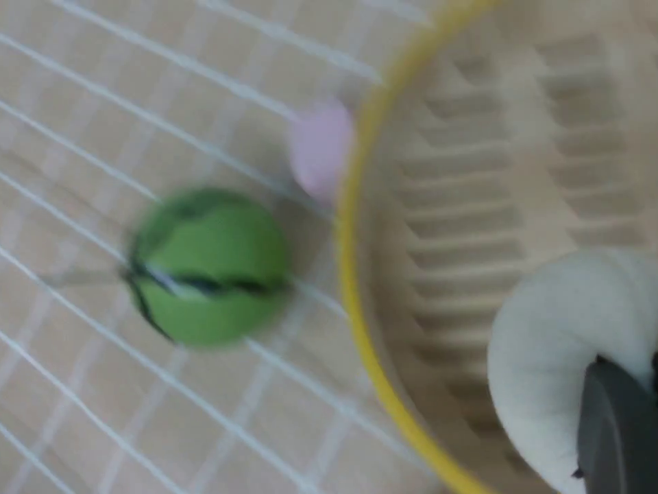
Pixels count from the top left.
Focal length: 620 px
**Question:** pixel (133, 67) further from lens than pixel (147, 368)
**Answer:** yes

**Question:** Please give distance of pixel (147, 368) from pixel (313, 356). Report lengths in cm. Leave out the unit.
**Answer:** 9.8

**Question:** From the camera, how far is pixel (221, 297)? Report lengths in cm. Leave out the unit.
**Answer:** 28.6

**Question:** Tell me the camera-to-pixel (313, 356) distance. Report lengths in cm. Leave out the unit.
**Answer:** 32.5

